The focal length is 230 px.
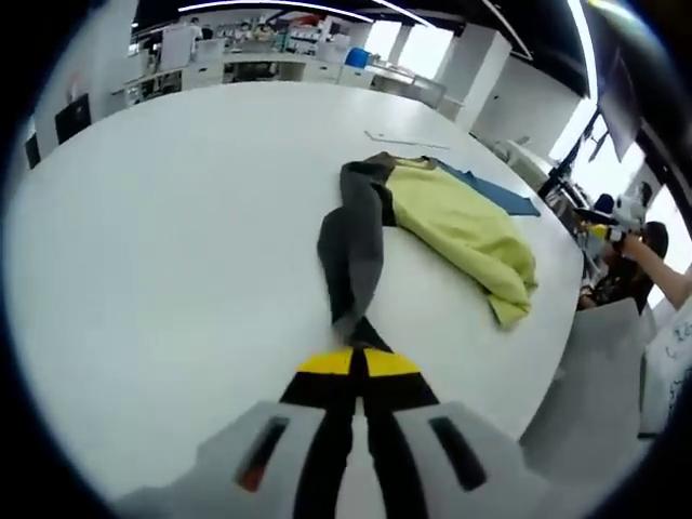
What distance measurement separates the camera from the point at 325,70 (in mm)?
1755

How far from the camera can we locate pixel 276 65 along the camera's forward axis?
2193 millimetres

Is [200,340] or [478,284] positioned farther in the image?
[478,284]

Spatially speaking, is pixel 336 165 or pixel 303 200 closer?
pixel 303 200

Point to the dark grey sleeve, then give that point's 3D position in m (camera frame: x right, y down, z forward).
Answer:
(348, 251), at (-0.007, -0.001, 0.226)

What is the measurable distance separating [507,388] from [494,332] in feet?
0.249

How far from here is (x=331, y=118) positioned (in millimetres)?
499

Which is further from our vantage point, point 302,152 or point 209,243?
point 302,152

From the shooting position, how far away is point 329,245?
9.29 inches

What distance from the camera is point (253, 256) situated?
0.212 m

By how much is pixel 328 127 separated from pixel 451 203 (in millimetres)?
316

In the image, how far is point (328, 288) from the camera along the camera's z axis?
21.3 centimetres

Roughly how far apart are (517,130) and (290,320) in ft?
18.603

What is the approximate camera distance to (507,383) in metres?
0.191

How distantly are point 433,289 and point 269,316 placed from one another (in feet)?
0.578

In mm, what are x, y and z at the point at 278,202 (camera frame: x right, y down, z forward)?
(-96, -62, 267)

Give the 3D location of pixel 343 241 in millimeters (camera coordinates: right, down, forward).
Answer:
(-13, -12, 236)

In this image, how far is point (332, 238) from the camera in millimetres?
241
